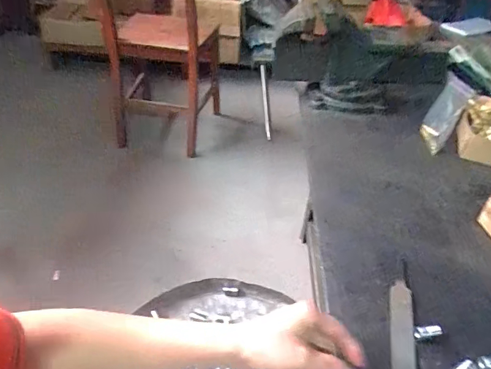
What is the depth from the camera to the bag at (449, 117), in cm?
77.3
